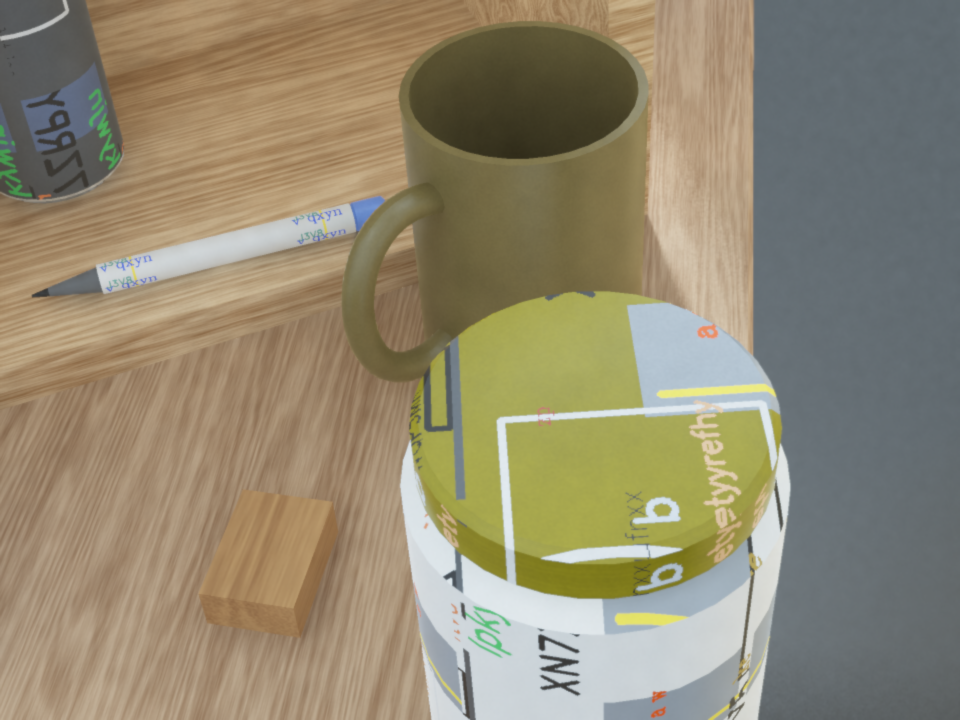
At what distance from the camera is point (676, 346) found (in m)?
0.32

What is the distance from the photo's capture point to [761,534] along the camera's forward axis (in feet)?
1.00

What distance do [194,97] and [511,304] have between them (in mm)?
216

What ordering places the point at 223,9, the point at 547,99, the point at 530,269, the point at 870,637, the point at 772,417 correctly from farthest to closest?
the point at 870,637 > the point at 223,9 > the point at 547,99 > the point at 530,269 > the point at 772,417

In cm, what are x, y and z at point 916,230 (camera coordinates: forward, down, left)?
(160.1, -13.8, -46.6)

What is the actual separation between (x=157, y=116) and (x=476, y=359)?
32.6cm

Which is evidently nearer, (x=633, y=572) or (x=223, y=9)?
(x=633, y=572)

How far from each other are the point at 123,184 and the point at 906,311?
109.8 cm

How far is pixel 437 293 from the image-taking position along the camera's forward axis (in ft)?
1.56

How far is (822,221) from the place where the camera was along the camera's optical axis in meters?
1.62

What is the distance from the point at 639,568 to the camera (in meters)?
0.28

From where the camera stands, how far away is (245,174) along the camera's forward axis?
22.55 inches

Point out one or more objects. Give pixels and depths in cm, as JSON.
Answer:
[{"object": "jar", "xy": [595, 515], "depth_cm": 28.8}, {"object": "pen", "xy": [218, 250], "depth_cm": 52.8}]

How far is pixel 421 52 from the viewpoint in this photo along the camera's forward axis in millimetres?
626

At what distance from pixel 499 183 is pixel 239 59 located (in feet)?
0.79

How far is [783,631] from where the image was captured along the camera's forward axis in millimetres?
1248

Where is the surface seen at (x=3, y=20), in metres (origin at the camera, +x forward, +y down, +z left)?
(0.507, -0.115, 0.161)

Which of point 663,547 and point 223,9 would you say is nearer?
point 663,547
